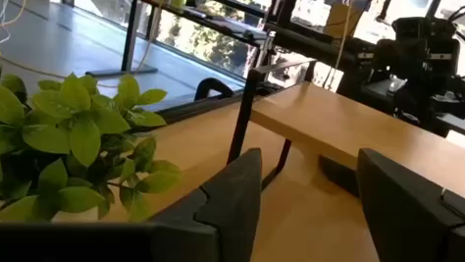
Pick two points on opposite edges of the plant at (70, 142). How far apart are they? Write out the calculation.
Real size ≈ 7.8 cm
Edges: (70, 76), (70, 212)
Apparent size = 212 - 76 = 136 px
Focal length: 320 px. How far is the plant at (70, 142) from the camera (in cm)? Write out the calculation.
Distance from the camera = focal length * real size / apparent size = 320 * 7.8 / 136 = 18.4 cm
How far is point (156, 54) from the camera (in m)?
3.710
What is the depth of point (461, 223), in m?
0.060
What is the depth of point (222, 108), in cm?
62.5
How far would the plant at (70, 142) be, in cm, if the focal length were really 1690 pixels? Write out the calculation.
Distance from the camera = focal length * real size / apparent size = 1690 * 7.8 / 136 = 96.9 cm
